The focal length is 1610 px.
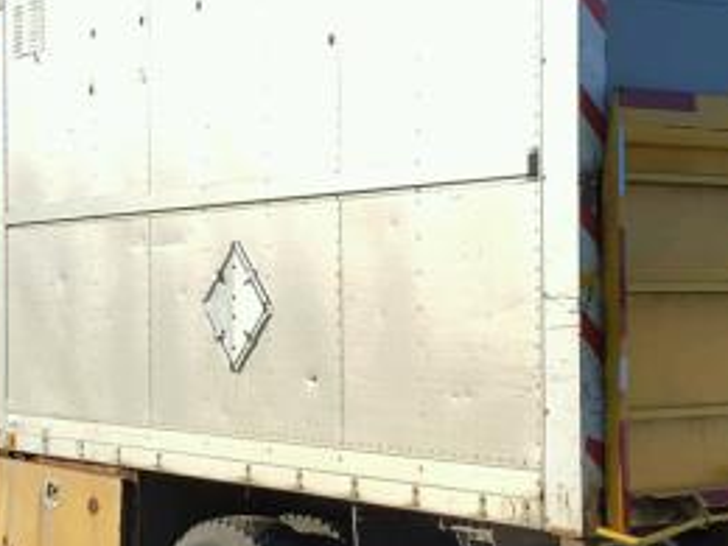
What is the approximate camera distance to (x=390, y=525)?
524 centimetres

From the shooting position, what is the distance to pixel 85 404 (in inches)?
261

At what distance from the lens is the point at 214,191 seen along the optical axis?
5.88 metres

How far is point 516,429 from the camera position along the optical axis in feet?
14.9

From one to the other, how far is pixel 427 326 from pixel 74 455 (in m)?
2.34

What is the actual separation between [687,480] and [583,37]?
1.28 meters

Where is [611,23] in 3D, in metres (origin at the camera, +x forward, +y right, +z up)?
(4.76, 0.73, 0.74)

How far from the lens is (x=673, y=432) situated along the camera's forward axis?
4523 millimetres

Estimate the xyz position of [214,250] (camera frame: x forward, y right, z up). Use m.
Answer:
(5.89, -0.54, 0.08)

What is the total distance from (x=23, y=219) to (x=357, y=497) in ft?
8.75

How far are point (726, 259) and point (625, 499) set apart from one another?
82 centimetres

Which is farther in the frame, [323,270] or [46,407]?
[46,407]

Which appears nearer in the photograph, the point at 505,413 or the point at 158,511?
the point at 505,413

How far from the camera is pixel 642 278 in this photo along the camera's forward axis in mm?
4475

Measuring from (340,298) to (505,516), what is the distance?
104cm

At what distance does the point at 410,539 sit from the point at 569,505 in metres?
1.03

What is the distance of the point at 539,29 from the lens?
14.8ft

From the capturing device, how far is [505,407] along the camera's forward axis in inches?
181

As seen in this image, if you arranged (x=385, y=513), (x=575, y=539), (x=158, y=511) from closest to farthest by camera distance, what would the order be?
(x=575, y=539)
(x=385, y=513)
(x=158, y=511)

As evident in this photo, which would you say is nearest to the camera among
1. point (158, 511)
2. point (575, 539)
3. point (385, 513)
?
point (575, 539)

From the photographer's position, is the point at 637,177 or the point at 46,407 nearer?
the point at 637,177

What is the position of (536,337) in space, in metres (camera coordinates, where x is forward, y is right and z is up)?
(4.48, 0.48, -0.18)

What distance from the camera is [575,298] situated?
4344 mm
